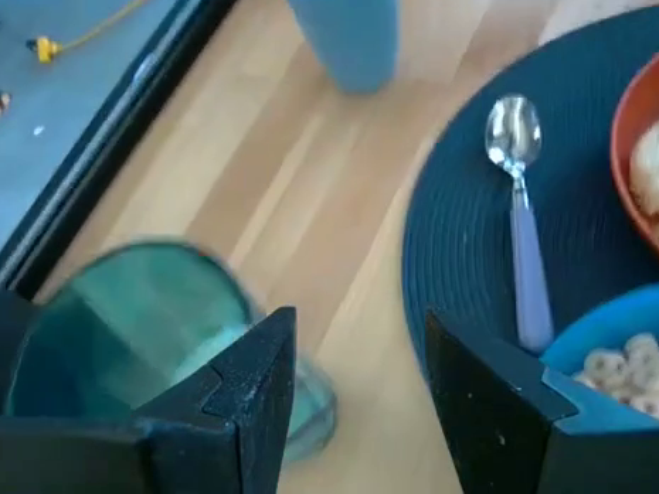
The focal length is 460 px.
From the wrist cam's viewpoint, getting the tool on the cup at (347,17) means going up.
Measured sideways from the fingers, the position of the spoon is 114 millimetres right.
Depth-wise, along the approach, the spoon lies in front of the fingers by 204 millimetres.
